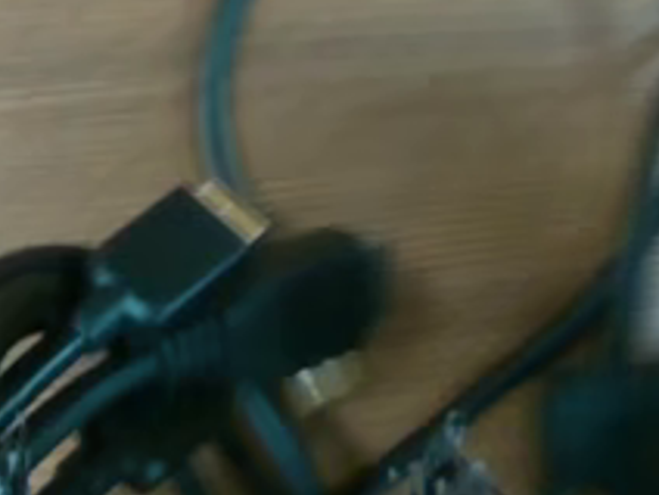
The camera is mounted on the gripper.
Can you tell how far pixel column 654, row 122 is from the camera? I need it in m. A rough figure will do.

Around 0.24 metres.

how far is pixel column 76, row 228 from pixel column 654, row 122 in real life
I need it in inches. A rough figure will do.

Around 5 inches.

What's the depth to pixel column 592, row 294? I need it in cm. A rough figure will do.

Around 23 centimetres.

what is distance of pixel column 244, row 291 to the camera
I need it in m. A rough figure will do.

Around 0.16 metres.

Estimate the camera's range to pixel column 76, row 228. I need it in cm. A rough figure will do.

Around 19 centimetres.

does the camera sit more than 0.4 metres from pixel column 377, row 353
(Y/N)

N.

